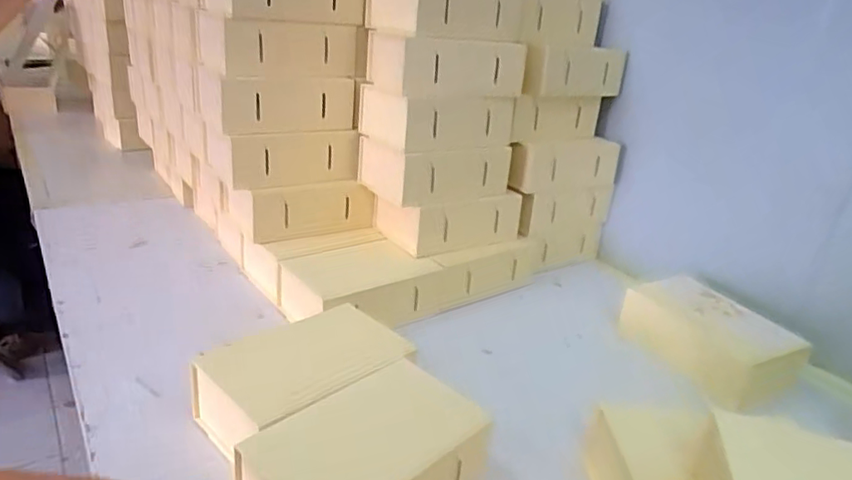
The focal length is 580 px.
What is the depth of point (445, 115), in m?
0.69
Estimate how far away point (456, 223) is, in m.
0.72
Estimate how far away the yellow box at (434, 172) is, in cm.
72.9
